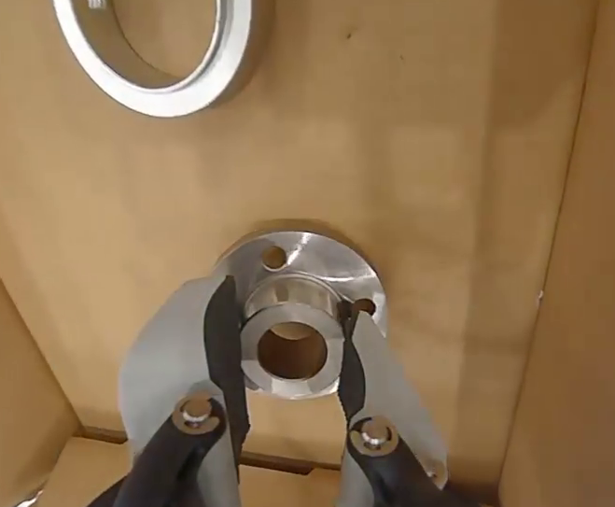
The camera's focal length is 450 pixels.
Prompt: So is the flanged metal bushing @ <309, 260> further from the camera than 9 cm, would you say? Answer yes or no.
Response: yes

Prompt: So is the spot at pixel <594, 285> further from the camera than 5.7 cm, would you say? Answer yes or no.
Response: yes

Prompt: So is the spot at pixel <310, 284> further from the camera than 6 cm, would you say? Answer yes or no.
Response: yes

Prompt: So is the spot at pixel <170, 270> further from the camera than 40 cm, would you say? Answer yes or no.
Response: no

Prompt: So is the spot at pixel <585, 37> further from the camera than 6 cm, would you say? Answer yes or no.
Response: yes

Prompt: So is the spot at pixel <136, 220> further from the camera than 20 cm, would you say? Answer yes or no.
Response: no

